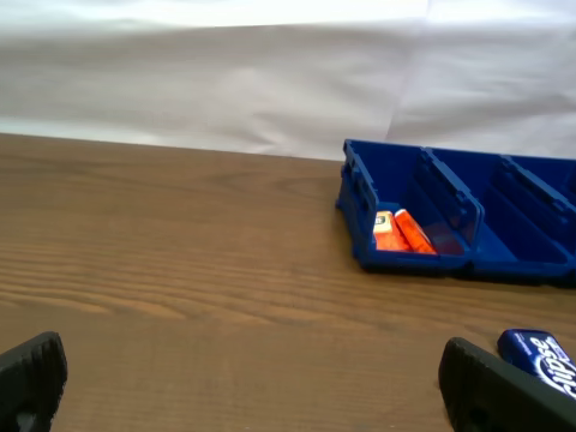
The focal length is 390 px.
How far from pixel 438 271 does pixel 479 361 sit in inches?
13.35

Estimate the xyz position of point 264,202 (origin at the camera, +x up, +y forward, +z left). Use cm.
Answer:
(1.7, 49.3, 3.1)

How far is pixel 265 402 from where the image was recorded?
0.264 m

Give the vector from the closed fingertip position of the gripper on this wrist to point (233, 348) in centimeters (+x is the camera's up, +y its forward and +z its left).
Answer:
(-6.6, 20.1, 3.2)

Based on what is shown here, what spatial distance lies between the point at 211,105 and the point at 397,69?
0.269m

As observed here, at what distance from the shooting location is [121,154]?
55.5cm

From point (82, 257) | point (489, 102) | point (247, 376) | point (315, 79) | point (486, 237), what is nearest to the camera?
point (247, 376)

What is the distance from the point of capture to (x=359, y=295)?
371 mm

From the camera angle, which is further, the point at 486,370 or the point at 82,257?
the point at 82,257

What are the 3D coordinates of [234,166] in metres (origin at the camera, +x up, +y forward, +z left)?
(0.074, 0.572, 0.080)

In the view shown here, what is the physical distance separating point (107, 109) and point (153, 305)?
1.232 feet

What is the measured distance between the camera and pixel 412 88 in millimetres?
579

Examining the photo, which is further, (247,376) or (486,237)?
(486,237)

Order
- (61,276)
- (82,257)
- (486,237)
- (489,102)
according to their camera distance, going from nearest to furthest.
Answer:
(61,276) < (82,257) < (486,237) < (489,102)

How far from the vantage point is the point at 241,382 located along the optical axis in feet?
0.898

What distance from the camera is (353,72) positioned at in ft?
1.836

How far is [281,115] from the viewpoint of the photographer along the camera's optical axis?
58.7 cm

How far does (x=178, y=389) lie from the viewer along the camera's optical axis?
261 millimetres

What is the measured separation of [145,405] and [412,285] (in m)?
0.267

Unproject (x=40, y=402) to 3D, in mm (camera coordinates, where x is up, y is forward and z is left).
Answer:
(-44, 84, 58)

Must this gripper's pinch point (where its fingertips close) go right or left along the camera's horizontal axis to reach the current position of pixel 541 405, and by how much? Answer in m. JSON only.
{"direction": "right", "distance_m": 0.052}

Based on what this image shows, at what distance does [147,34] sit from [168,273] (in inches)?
13.78

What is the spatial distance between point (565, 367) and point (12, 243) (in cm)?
48.3

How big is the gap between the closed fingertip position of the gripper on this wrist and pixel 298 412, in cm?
19.4

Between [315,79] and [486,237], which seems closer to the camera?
[486,237]

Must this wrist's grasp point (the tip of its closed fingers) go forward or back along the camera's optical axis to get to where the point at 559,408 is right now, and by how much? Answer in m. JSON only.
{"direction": "back", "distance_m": 0.028}

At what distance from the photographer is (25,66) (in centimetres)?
52.2
